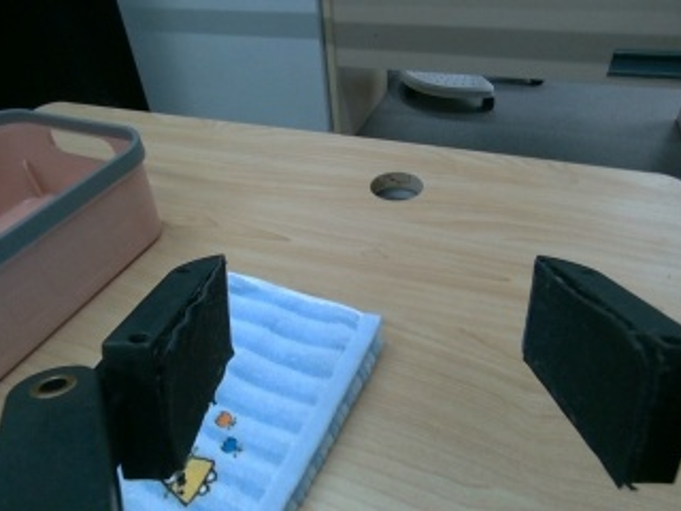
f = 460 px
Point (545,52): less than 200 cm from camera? yes
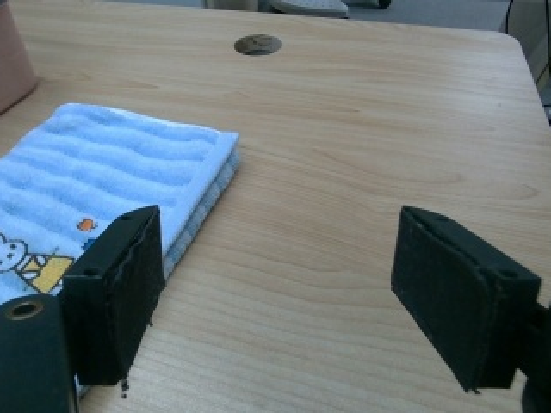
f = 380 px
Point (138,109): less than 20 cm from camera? no
